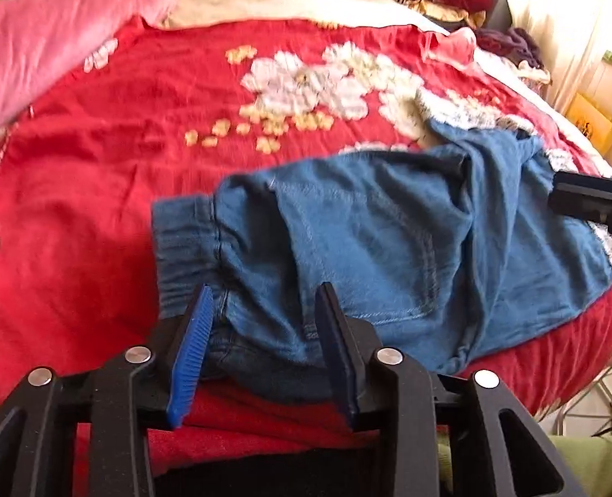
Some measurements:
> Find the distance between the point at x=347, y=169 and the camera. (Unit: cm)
Estimated at 26.2 cm.
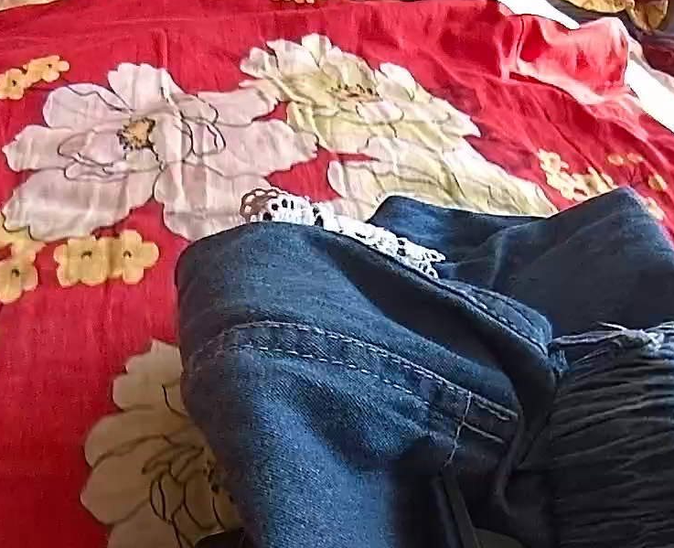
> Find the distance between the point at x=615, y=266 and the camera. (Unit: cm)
Estimated at 16.7 cm.
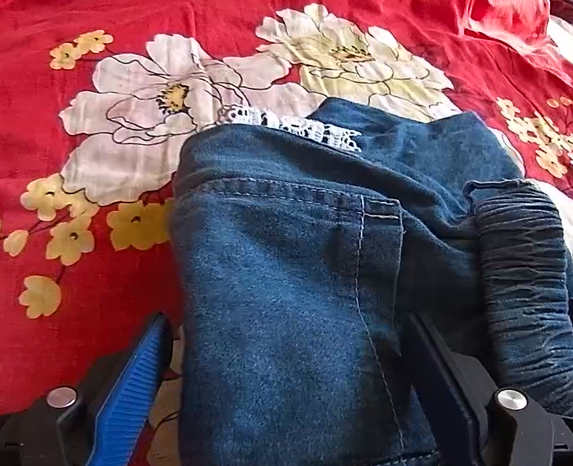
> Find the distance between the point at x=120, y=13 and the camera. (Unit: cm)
Estimated at 30.4 cm.
